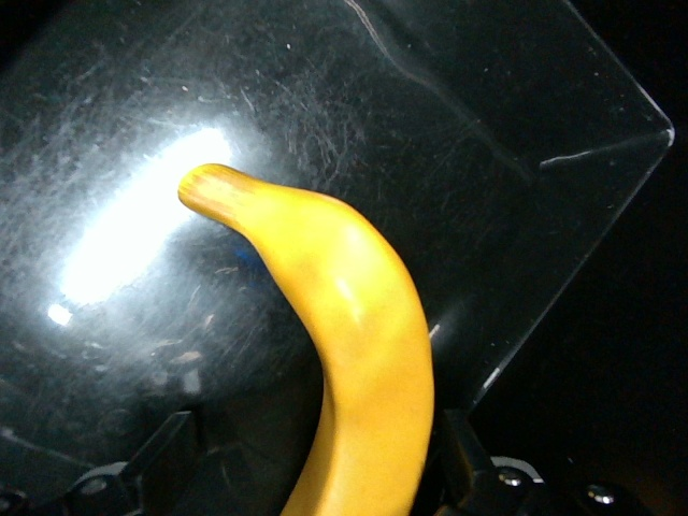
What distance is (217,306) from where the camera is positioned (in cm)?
15.2

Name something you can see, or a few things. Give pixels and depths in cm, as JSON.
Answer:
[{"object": "banana", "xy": [355, 355], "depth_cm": 12.2}, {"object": "glossy box floor", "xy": [321, 130], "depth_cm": 15.5}]

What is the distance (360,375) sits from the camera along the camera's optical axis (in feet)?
0.399

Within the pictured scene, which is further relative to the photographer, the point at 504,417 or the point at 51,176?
the point at 504,417

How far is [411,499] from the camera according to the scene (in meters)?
0.129

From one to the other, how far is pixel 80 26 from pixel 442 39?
0.418 ft

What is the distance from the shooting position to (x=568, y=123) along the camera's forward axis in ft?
0.571

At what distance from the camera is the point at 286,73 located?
0.494 ft

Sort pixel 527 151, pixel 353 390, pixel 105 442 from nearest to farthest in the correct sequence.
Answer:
pixel 353 390
pixel 105 442
pixel 527 151

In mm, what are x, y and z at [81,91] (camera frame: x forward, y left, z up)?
(138, 89, 57)

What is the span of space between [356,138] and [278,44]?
0.043 metres

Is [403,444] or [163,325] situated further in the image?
[163,325]

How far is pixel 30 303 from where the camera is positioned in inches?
5.47

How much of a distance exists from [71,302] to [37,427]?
0.147 ft

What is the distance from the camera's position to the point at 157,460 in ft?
0.395

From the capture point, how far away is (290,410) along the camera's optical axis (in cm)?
16.0

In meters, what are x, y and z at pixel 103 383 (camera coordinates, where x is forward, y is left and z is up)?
(0.146, 0.086, -0.043)

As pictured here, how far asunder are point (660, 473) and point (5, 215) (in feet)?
0.693
